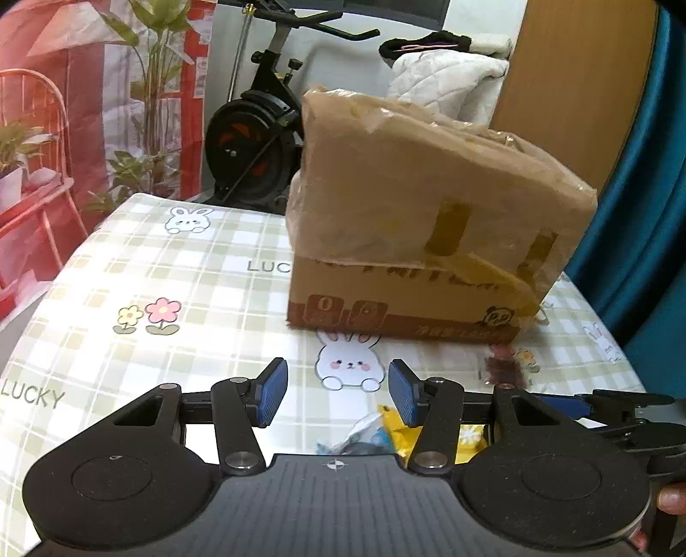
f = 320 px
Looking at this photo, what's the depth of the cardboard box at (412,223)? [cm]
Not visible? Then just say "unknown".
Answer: 24.3 centimetres
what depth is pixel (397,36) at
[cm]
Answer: 95.5 centimetres
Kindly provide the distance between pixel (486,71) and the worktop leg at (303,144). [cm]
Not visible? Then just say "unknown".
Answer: unknown
